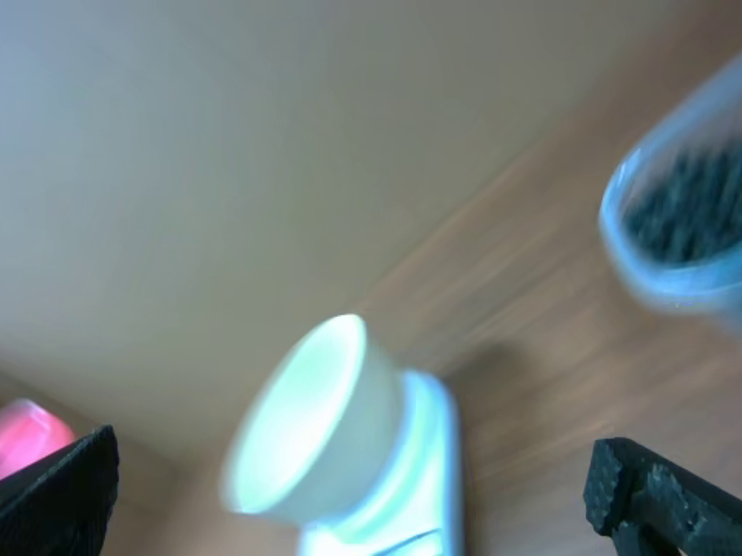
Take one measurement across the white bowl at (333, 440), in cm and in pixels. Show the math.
Actual size ≈ 13.1 cm
Edge pixels: (266, 515), (378, 347)
Size in the image = sqrt((378 - 266)^2 + (515 - 347)^2) = 202 px
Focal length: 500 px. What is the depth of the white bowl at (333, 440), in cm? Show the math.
Distance from the camera = focal length * actual size / size in the image = 500 * 13.1 / 202 = 32.4 cm
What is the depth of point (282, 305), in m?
0.768
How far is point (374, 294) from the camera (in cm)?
69.2
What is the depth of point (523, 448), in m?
0.312
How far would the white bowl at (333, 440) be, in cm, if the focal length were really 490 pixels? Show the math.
Distance from the camera = focal length * actual size / size in the image = 490 * 13.1 / 202 = 31.8 cm
